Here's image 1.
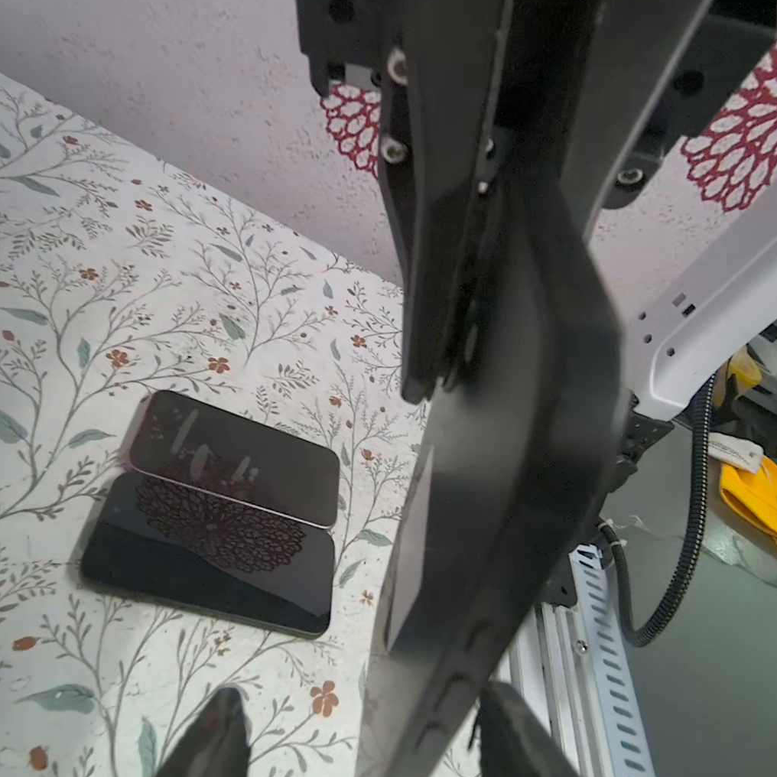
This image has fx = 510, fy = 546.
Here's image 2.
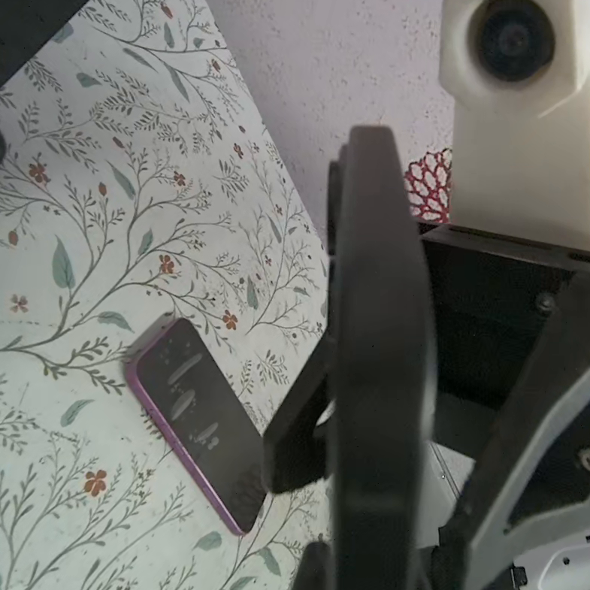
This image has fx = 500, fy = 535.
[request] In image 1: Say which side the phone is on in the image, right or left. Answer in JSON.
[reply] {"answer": "left"}
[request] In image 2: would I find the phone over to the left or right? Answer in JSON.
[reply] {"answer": "left"}
